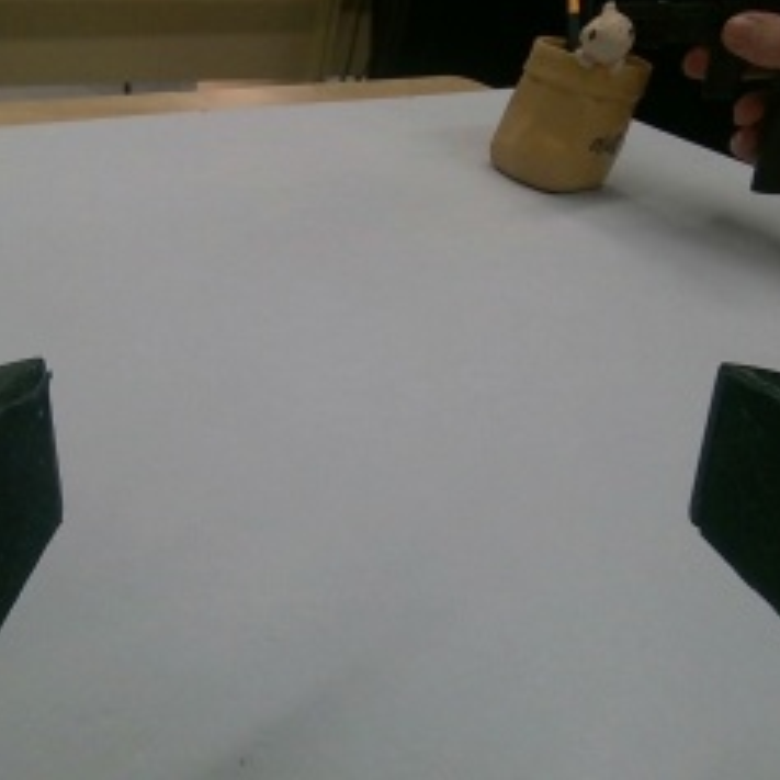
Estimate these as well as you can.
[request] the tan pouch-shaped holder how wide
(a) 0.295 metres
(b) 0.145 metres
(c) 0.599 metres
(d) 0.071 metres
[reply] d
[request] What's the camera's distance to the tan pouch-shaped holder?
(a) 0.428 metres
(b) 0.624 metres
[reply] a
